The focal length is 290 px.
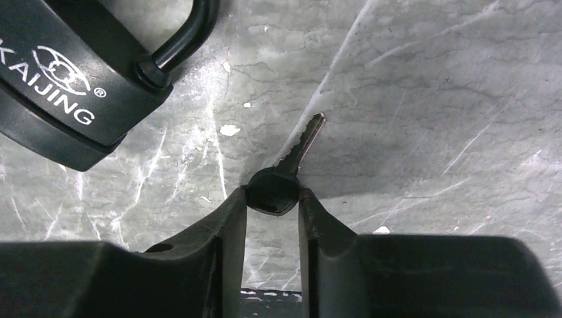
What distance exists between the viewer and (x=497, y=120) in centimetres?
12.4

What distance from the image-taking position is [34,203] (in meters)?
0.16

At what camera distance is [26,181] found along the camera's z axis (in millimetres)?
149

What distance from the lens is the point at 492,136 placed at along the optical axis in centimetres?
12.9

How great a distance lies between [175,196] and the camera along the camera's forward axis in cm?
15.4

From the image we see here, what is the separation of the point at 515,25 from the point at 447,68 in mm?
25

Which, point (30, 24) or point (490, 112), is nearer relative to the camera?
point (30, 24)

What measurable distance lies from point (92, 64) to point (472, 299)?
0.10 meters

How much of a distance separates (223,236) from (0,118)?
0.08 meters

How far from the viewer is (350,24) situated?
0.10m

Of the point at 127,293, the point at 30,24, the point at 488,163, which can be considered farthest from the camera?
the point at 488,163

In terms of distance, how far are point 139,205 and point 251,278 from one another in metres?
0.09

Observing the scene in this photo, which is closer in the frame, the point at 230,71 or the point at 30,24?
the point at 30,24

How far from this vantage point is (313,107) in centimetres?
12.2

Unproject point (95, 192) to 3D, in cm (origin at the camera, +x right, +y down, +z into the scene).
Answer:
(-10.2, 1.9, 15.3)

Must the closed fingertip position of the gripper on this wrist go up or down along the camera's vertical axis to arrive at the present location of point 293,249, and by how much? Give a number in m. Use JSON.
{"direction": "down", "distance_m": 0.039}

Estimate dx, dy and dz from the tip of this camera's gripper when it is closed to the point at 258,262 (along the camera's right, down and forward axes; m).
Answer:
(-0.013, 0.050, 0.040)

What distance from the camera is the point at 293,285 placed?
206mm

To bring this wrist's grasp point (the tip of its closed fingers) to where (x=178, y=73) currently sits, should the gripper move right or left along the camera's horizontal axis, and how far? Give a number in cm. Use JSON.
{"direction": "left", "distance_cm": 3.7}

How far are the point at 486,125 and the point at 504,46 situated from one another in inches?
1.37

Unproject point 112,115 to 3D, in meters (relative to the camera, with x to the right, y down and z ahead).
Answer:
(-0.059, -0.014, 0.098)

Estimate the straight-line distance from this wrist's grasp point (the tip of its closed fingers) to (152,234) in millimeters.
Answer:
84

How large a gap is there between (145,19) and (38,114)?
4.7cm

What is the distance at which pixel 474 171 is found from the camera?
0.14 meters

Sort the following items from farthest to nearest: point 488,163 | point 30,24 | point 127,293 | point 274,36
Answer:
point 488,163 → point 274,36 → point 30,24 → point 127,293

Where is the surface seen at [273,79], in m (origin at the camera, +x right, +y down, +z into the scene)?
(-0.005, -0.031, 0.115)

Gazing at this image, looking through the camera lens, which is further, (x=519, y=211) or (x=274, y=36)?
(x=519, y=211)
